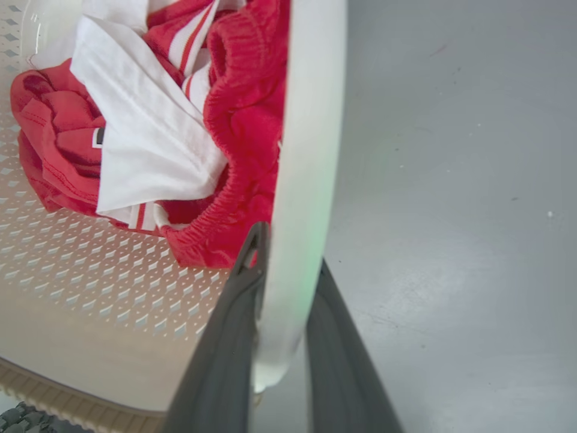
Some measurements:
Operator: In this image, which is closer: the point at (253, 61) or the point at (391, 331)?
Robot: point at (253, 61)
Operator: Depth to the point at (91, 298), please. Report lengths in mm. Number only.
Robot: 188
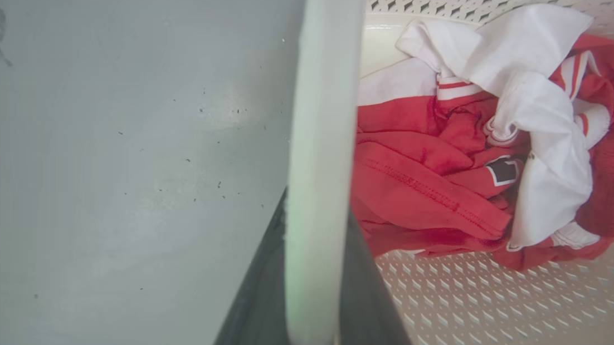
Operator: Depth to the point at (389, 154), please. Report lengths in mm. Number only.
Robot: 202
